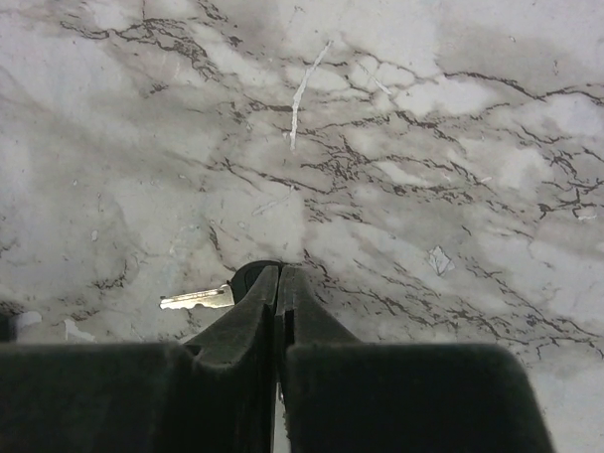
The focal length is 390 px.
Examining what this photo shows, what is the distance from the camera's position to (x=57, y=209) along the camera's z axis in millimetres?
166

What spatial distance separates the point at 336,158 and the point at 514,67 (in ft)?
0.238

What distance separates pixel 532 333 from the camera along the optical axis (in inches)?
5.99

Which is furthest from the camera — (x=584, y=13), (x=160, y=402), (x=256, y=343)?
(x=584, y=13)

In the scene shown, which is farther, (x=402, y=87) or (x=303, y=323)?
(x=402, y=87)

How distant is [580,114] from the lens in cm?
14.2

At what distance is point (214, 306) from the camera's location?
0.536 feet

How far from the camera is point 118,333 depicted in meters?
0.169

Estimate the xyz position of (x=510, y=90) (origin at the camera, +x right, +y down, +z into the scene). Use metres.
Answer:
(0.077, -0.050, 0.143)

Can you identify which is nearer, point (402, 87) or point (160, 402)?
point (160, 402)

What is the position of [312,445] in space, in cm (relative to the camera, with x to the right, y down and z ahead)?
(0.1, 1.7, 3.0)

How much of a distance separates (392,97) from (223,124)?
0.218 feet

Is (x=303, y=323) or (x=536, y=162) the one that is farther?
(x=536, y=162)

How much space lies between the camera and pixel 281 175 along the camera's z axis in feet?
0.508

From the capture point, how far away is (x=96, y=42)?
156 mm

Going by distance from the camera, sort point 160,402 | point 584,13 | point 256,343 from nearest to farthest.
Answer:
point 160,402
point 256,343
point 584,13

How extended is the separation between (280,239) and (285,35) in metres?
0.079

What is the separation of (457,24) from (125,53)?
129 mm

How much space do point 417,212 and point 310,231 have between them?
0.139 ft

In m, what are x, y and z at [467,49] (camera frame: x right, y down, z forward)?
(0.061, -0.065, 0.143)

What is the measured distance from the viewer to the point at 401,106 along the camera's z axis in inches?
5.81

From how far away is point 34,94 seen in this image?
161 millimetres

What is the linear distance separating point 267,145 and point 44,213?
102 millimetres
